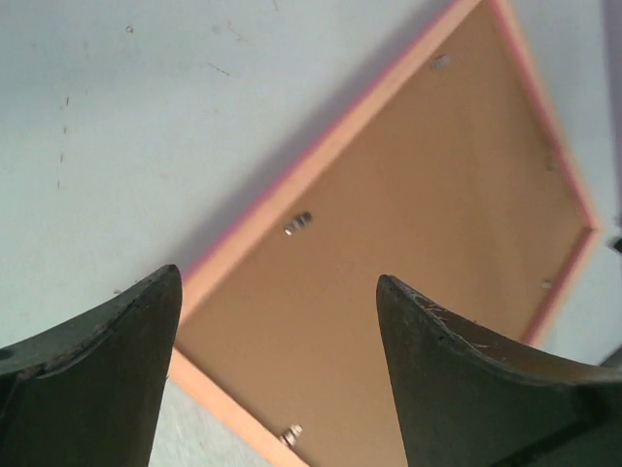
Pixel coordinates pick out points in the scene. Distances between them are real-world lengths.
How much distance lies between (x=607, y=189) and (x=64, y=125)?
0.63 metres

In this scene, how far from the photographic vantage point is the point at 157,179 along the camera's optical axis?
0.25 meters

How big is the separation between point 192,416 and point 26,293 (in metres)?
0.13

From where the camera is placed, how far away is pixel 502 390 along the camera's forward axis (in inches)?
2.64

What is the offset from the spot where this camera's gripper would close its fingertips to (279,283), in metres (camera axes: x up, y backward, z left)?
(-0.017, -0.149, 0.011)

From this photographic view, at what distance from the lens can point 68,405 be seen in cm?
6.9

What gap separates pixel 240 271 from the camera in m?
0.28

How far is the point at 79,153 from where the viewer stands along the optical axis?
226mm

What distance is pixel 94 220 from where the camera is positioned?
0.23m

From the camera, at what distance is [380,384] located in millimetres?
357

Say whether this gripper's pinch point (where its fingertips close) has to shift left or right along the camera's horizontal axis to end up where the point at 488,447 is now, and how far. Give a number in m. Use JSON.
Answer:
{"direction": "right", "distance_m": 0.042}

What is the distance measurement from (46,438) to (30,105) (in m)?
0.21

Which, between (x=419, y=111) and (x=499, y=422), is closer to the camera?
(x=499, y=422)

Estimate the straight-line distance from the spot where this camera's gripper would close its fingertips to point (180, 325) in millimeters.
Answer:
136

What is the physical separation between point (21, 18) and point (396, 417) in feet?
1.28

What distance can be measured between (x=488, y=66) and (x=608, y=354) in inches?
17.25

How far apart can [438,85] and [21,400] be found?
0.40 meters

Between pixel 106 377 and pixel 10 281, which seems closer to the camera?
pixel 106 377

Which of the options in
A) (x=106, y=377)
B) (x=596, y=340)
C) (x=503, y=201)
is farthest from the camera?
(x=596, y=340)

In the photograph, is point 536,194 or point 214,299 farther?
point 536,194

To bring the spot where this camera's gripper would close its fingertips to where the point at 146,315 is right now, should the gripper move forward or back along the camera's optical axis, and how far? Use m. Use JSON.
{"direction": "back", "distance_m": 0.039}

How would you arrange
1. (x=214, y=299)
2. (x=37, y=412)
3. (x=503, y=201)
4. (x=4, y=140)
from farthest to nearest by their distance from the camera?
(x=503, y=201) → (x=214, y=299) → (x=4, y=140) → (x=37, y=412)

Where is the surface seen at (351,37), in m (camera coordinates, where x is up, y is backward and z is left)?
(0.153, -0.330, -0.031)

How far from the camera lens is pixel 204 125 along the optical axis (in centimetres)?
26.6

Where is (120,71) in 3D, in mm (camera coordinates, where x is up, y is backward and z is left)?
(95, -236, 112)

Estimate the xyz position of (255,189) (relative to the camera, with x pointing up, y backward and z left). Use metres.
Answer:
(0.031, -0.288, 0.039)

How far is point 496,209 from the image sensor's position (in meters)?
0.44
